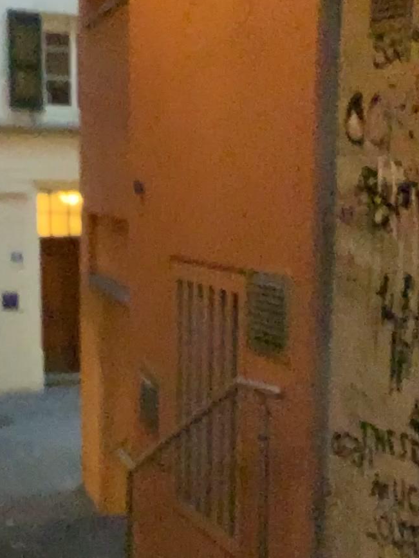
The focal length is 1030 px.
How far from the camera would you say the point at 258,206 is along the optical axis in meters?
4.35

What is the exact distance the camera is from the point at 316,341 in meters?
4.07

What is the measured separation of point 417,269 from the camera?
3.44m

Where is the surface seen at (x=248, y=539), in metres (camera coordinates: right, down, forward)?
(0.17, 1.16, 4.53)

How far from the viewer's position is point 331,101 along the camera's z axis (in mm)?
3905

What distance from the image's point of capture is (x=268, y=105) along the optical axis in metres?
4.25

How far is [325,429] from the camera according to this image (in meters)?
4.02

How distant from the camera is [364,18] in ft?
12.1

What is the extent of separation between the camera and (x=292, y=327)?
412cm

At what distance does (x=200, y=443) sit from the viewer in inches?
188

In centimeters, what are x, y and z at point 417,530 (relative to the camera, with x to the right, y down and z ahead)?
(71, 85, 348)
